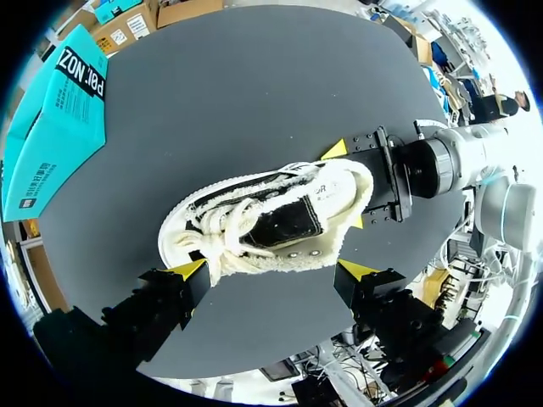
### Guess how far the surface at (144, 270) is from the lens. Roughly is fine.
19 centimeters

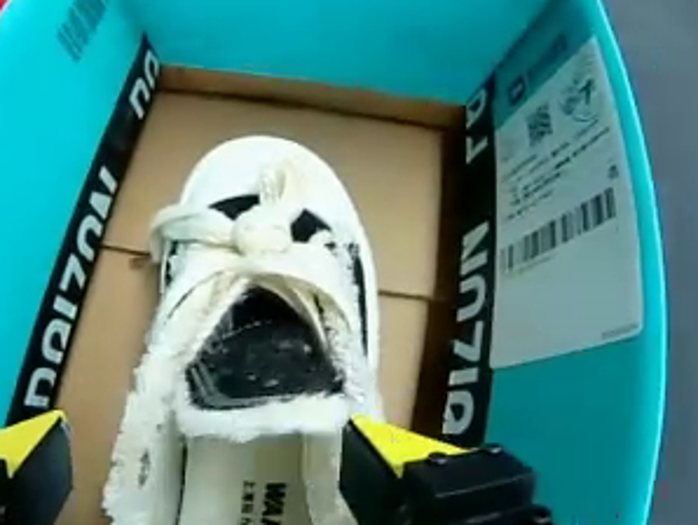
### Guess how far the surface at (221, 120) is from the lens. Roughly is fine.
28 centimeters

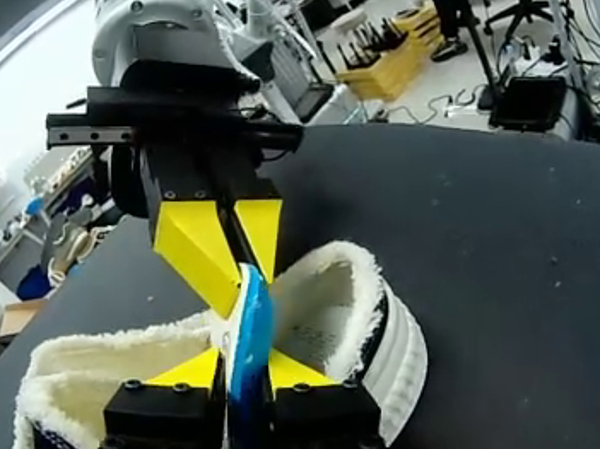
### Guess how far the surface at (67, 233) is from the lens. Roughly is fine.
107 centimeters

